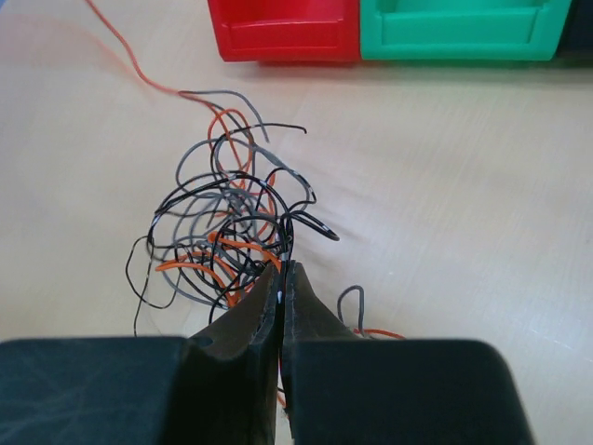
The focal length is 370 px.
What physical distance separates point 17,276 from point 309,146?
1.026 ft

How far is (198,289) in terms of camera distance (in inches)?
11.35

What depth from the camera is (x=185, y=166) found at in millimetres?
327

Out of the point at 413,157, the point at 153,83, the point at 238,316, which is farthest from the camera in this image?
the point at 153,83

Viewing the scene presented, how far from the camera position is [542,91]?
245 mm

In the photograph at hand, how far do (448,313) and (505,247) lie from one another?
0.180 ft

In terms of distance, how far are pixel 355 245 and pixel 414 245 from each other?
40mm

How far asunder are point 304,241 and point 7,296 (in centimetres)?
30.4

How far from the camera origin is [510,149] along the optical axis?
24.2cm

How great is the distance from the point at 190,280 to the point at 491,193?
0.750 feet

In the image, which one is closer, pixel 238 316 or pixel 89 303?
pixel 238 316

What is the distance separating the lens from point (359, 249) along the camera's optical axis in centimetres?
25.6

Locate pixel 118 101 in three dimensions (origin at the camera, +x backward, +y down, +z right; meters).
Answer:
(-0.379, -0.126, -0.184)

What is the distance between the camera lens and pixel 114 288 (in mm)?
316

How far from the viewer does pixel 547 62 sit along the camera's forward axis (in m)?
0.249

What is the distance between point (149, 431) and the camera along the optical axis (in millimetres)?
29

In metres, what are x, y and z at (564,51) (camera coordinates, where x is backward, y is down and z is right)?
(-0.219, -0.103, 0.162)

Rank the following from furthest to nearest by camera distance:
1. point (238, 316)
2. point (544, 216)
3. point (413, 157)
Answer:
1. point (413, 157)
2. point (544, 216)
3. point (238, 316)

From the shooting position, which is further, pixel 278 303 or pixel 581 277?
pixel 581 277

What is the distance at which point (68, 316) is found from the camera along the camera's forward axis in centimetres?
32.4

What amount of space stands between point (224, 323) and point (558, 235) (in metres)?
0.221

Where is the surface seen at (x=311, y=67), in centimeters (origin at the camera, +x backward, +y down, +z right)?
(-31.2, -13.2, 1.3)
